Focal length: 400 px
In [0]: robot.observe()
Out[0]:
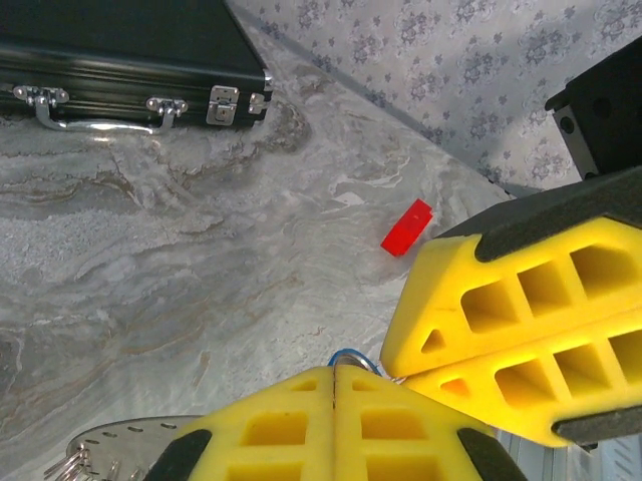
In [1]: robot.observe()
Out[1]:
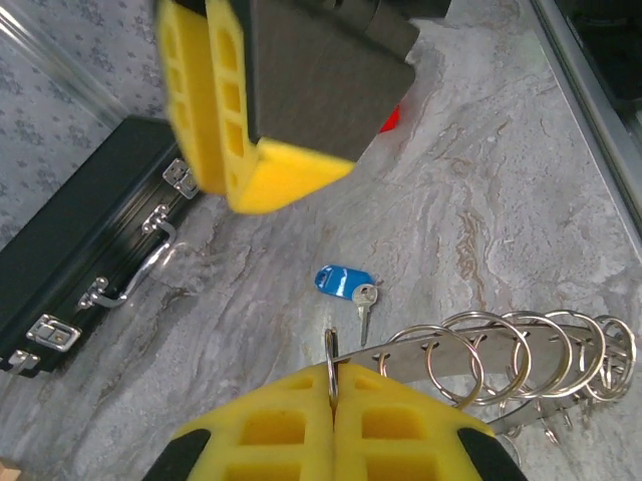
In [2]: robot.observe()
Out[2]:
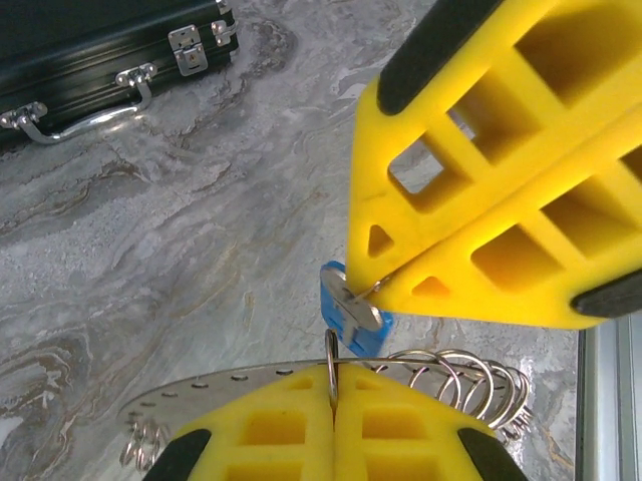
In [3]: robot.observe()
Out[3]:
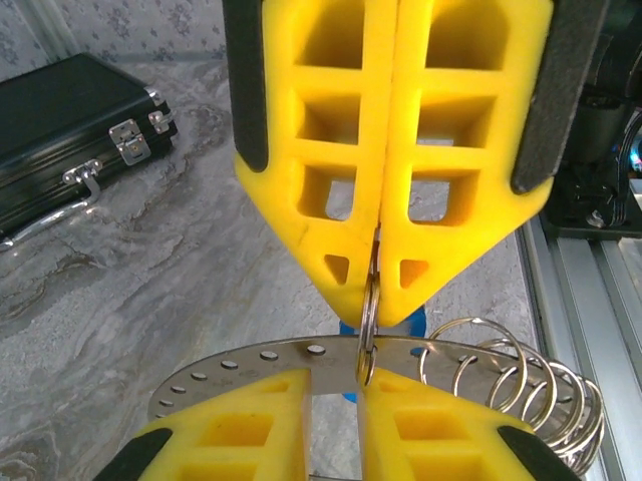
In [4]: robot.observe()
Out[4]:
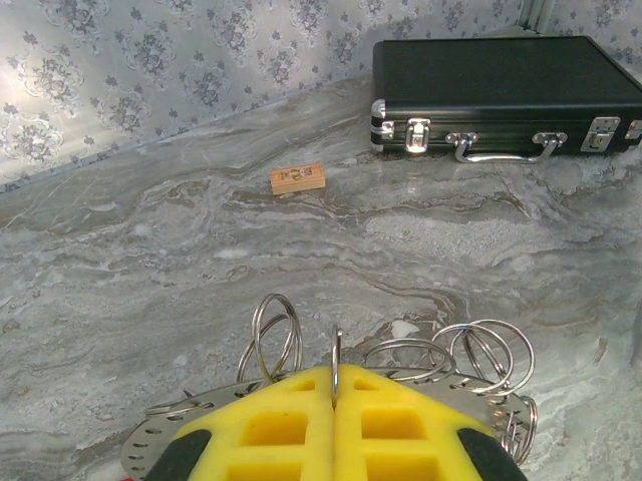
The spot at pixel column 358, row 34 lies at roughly 0.63 metres from the camera.
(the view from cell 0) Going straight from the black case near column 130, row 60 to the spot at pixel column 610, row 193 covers 0.36 metres.
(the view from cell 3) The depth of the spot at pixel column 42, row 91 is 0.41 metres.
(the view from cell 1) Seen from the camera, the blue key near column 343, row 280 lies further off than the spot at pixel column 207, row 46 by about 0.15 metres.
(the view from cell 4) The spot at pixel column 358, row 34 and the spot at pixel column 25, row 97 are 0.47 metres apart.
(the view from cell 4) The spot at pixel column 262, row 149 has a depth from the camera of 0.51 metres.
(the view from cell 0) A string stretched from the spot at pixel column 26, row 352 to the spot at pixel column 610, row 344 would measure 0.27 metres.
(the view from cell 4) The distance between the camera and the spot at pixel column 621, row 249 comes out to 0.36 metres.
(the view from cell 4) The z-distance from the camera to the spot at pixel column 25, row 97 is 0.46 metres.
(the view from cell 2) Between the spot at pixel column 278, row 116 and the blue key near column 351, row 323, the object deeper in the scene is the spot at pixel column 278, row 116.
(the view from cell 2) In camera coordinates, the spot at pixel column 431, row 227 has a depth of 0.06 metres.
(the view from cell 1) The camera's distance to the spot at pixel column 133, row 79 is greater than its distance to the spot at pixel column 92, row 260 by 0.36 metres.
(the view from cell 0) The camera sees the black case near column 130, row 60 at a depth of 0.32 metres.
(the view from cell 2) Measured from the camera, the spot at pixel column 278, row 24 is 0.45 metres away.
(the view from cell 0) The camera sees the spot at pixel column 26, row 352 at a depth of 0.22 metres.
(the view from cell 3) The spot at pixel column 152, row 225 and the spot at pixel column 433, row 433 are 0.33 metres apart.
